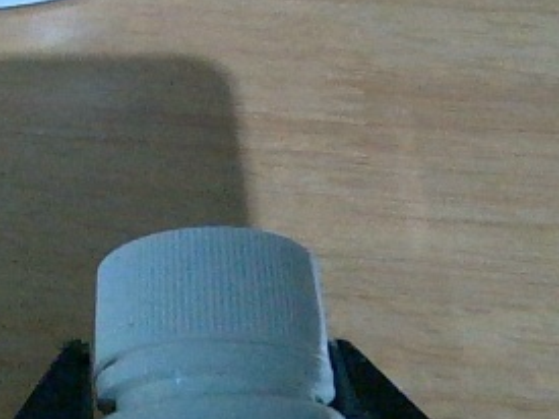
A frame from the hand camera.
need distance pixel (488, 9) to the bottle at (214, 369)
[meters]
Approximately 0.127 meters.
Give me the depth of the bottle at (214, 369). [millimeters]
Approximately 84 millimeters.
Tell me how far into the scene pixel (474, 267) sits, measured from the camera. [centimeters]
Approximately 15.1 centimeters.
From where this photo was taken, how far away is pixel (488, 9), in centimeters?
Approximately 18.3 centimeters.
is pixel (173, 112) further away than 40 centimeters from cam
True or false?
False.
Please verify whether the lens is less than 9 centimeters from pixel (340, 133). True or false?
False.
